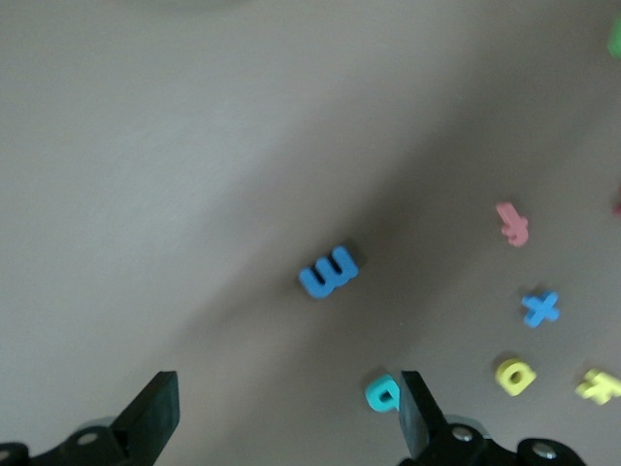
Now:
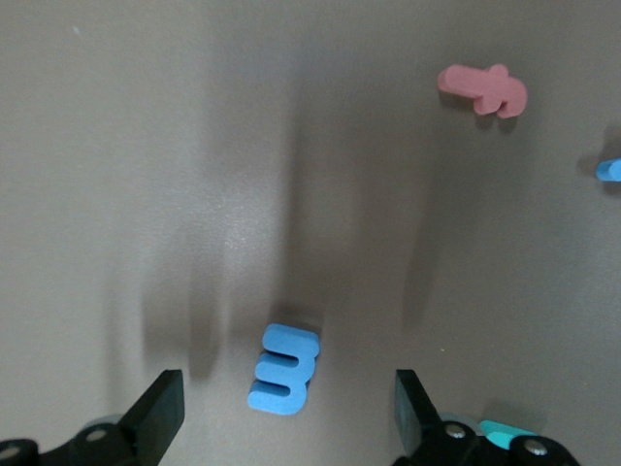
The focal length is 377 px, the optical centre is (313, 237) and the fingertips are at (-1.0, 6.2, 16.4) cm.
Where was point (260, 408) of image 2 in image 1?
[302, 281]
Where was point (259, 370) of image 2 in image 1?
[318, 261]
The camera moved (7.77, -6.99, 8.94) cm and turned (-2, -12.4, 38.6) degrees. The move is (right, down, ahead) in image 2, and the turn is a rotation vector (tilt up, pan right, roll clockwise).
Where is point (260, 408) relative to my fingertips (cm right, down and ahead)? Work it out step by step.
Match in image 1: (302, 281)
Lens distortion: small
Without the rotation = (302, 281) rotated by (2, 12.4, -38.6) degrees = (405, 240)
Shift in y = 240 - 408 = -168 px
Pixels from centre = 240 - 237 = 3 px
Depth = (focal length × move down - pixels from centre × move ahead) / shift = (377 × (-6.99) - 3 × 8.94) / (-168) = (-2635.23 - 26.82) / (-168) = -2662.05 / (-168) = 15.8 cm
Right of the camera = (x - centre x) × depth / focal length = (260 - 313) × 15.8 / 377 = -2.2 cm
Down from the camera = (y - centre y) × depth / focal length = (408 - 237) × 15.8 / 377 = 7.2 cm
Offset = (right, down, depth) - fingertips = (-2.2, 7.2, 15.8) - (-1.0, 6.2, 16.4) = (-1.2, 1.0, -0.6) cm
Between the fingers? yes
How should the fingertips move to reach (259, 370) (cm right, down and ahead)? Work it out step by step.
Match in image 1: (318, 261)
Lens distortion: small
Without the rotation = (318, 261) rotated by (2, 12.4, -38.6) degrees = (405, 214)
Shift in y = 214 - 370 = -156 px
Pixels from centre = 214 - 237 = -23 px
Depth = (focal length × move down - pixels from centre × move ahead) / shift = (377 × (-6.99) - (-23) × 8.94) / (-156) = (-2635.23 - (-205.62)) / (-156) = -2429.61 / (-156) = 15.6 cm
Right of the camera = (x - centre x) × depth / focal length = (259 - 313) × 15.6 / 377 = -2.2 cm
Down from the camera = (y - centre y) × depth / focal length = (370 - 237) × 15.6 / 377 = 5.5 cm
Offset = (right, down, depth) - fingertips = (-2.2, 5.5, 15.6) - (-1.0, 6.2, 16.4) = (-1.2, -0.7, -0.8) cm
Between the fingers? yes
